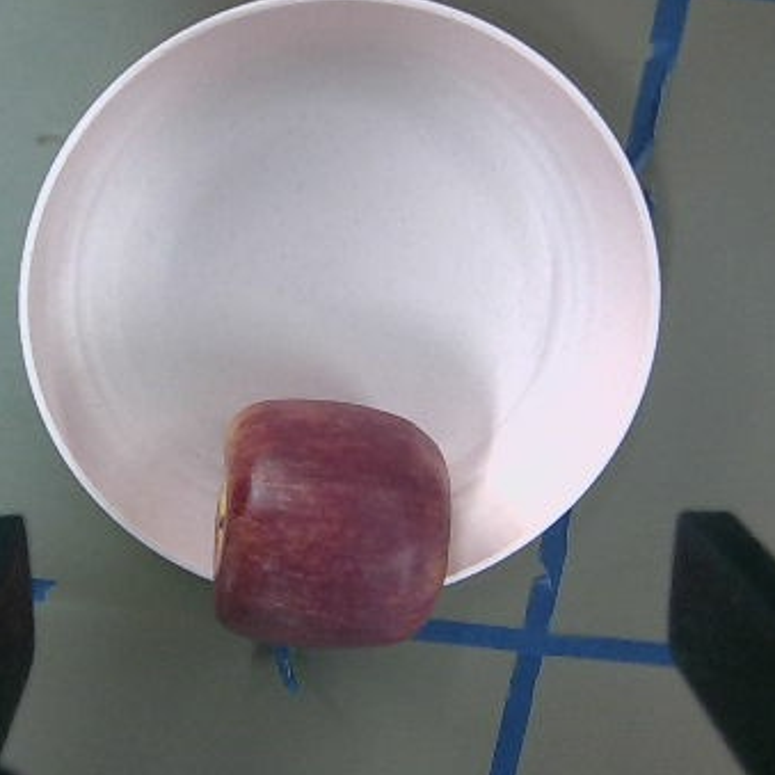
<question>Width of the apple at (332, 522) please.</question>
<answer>6.8 cm</answer>
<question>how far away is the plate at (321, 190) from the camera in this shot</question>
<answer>34.2 cm</answer>
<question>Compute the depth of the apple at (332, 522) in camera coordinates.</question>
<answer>29.4 cm</answer>
